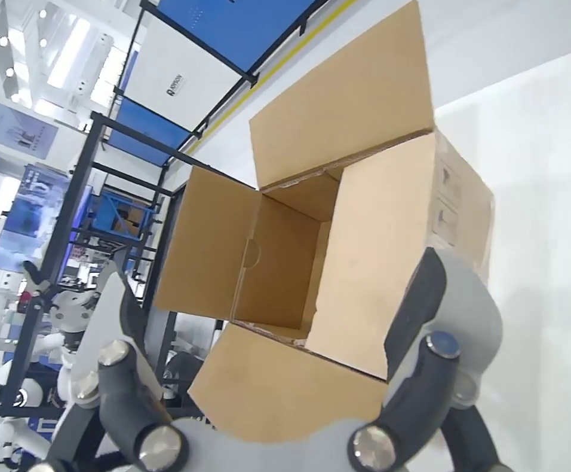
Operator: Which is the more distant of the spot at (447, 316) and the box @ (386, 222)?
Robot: That's the box @ (386, 222).
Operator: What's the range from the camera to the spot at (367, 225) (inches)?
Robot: 12.0 inches.
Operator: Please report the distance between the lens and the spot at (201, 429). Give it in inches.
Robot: It's roughly 2.4 inches from the lens.
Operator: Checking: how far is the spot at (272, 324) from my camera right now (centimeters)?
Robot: 49.5 centimeters or so.
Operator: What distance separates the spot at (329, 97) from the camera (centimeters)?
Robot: It's 36.0 centimeters away.
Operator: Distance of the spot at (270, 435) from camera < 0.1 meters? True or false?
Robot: False.
